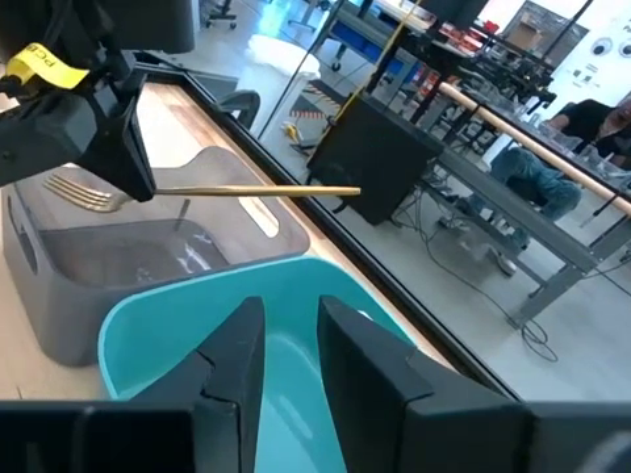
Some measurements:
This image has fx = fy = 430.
[request] Is the teal tray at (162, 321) within 50 millimetres of the gripper's line of approach? Answer yes or no.
[reply] No.
[request] What is the forward (approach-axis) distance from the jaw tips to the gold fork at (97, 201)?
[reply] Projected onto the approach axis, the distance from the fingertips to the gold fork at (97, 201) comes to 203 millimetres.
[request] Still short of the teal tray after the jaws advance 300 millimetres straight ahead? Answer yes or no.
[reply] No.
